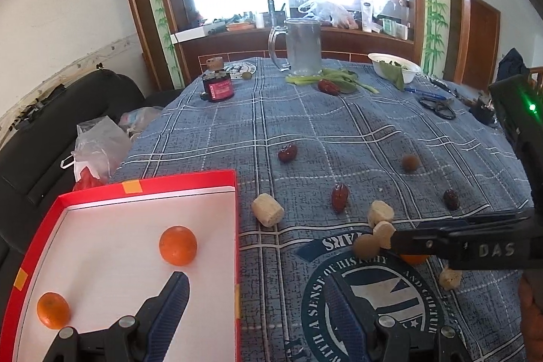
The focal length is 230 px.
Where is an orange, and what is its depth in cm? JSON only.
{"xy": [176, 242], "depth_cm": 17.5}
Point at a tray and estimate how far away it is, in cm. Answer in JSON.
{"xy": [93, 252], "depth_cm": 20.4}
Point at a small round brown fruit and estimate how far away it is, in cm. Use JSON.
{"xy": [410, 162], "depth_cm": 23.3}
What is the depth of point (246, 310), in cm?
16.6
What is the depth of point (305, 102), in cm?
37.5
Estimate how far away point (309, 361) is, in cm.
13.4
